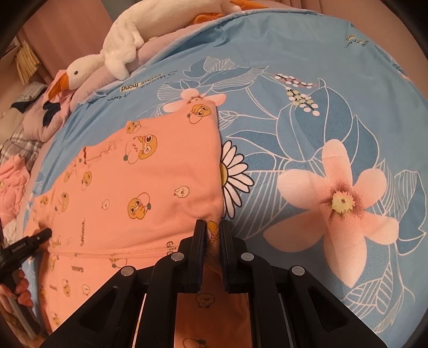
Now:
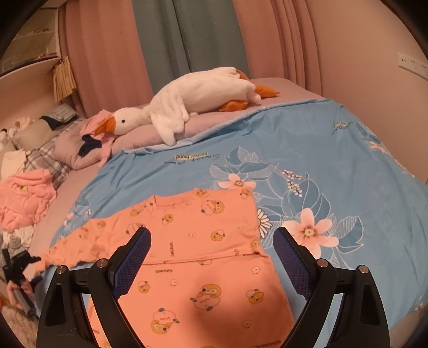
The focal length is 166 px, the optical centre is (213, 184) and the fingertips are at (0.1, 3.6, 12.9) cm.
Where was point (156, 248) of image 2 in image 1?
[71, 230]
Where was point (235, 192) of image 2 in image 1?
[182, 113]
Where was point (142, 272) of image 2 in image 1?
[61, 267]
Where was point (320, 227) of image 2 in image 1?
[365, 189]
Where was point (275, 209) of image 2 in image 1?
[263, 140]
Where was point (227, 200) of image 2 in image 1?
[165, 131]
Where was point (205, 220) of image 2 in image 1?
[126, 175]
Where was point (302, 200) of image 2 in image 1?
[321, 122]
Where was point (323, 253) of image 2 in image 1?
[371, 259]
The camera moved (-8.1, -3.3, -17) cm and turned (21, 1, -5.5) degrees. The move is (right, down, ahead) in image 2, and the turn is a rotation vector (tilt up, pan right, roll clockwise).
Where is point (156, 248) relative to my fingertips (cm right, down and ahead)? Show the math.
In image 1: (71, 230)
Lens distortion: too large to triangulate
Estimated depth ≈ 28.7 cm
Right of the camera ≈ -11.0 cm
Down from the camera ≈ 12.2 cm
From the fingertips = (right, down, depth) − fingertips = (-11.0, 12.2, 28.7) − (0.1, 3.6, 12.9) = (-11.1, 8.6, 15.8) cm
Is that point where the fingertips would close? no
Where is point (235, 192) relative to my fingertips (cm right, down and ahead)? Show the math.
In image 1: (182, 113)
Lens distortion: small
Corrected for the turn = (182, 113) rotated by (-21, -1, 5.5) degrees = (185, 175)
Disparity in x = 185 − 235 = -50 px
Pixels from centre = 185 − 213 = -28 px
Depth = (focal length × move right − pixels from centre × move ahead) ÷ disparity = (166 × (-8.1) − (-28) × (-17)) ÷ (-50) = (-1344.6 − 476) ÷ (-50) = -1820.6 ÷ (-50) = 36.4 cm
Right of the camera = (x − centre x) × depth ÷ focal length = (235 − 213) × 36.4 ÷ 166 = 4.8 cm
Down from the camera = (y − centre y) × depth ÷ focal length = (192 − 184) × 36.4 ÷ 166 = 1.8 cm
From the fingertips = (right, down, depth) − fingertips = (4.8, 1.8, 36.4) − (0.1, 3.6, 12.9) = (4.7, -1.8, 23.5) cm
Is that point where the fingertips would close? no
